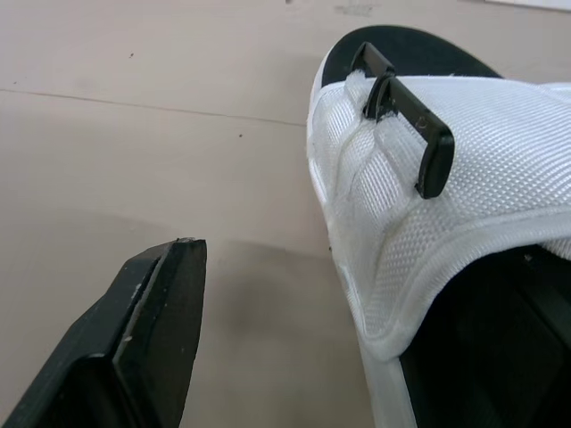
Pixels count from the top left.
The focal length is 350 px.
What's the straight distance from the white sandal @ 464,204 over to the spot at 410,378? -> around 0.041 metres
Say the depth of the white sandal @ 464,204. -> around 0.068 metres
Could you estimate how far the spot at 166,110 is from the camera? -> around 0.164 metres
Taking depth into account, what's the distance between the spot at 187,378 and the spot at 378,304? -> around 0.047 metres
